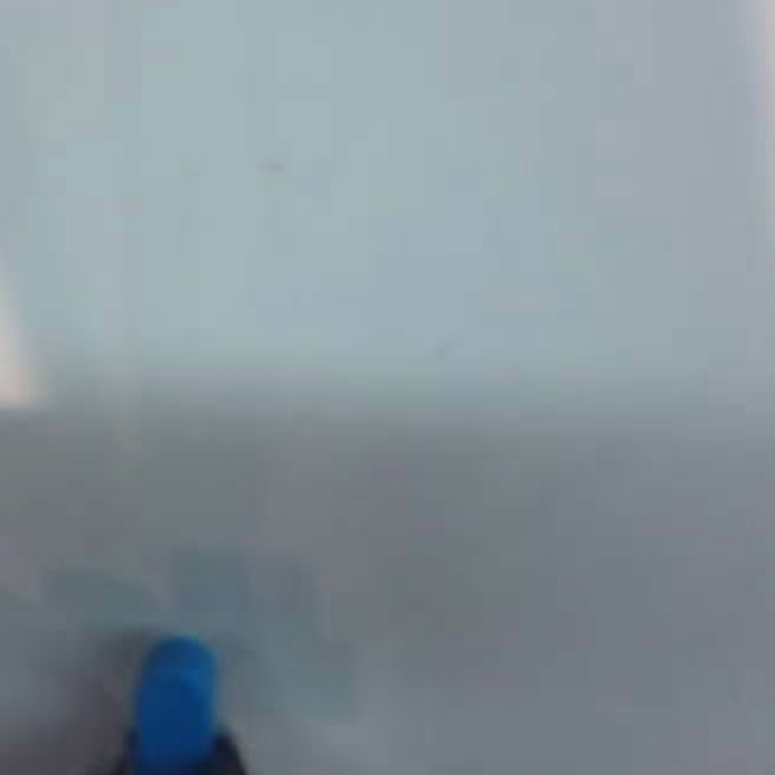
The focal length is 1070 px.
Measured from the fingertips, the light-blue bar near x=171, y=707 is 0.005 metres away.
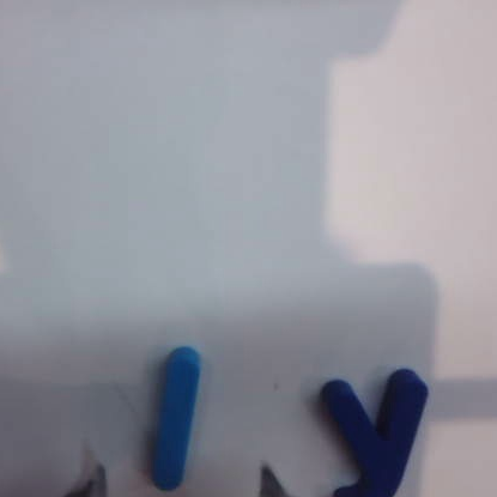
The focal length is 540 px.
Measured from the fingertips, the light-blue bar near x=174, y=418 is 0.026 metres away.
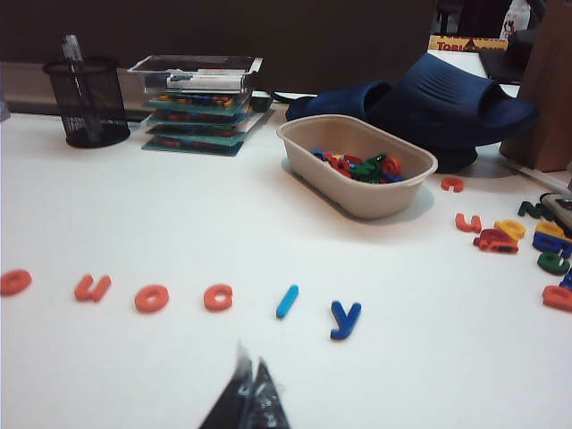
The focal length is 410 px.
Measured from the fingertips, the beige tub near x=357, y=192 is 0.300 metres away.
